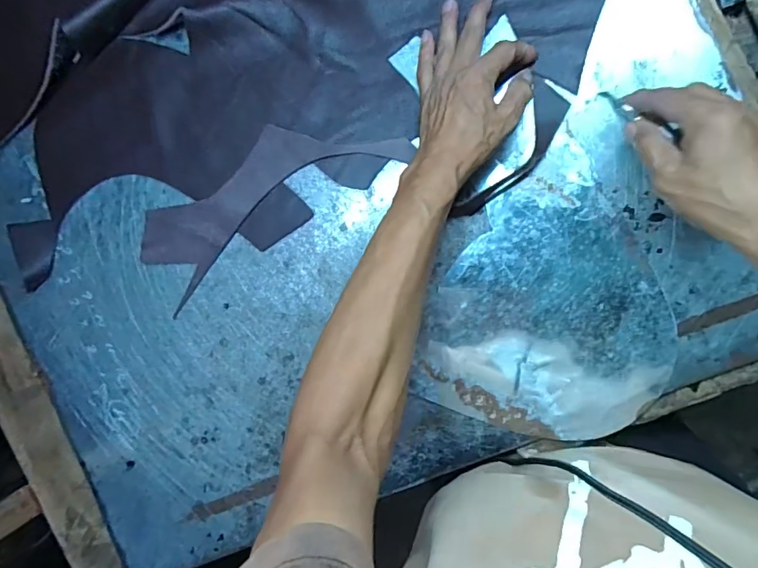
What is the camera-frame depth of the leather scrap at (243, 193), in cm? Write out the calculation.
Edges: (173, 315), (415, 151)
Actual span across the view ≈ 29.7 cm
Span in the image = √((415 - 173)² + (315 - 151)²) = 292 px
Focal length ≈ 470 px
Distance from the camera = focal length · actual span / span in the image = 470 · 29.7 / 292 = 47.8 cm
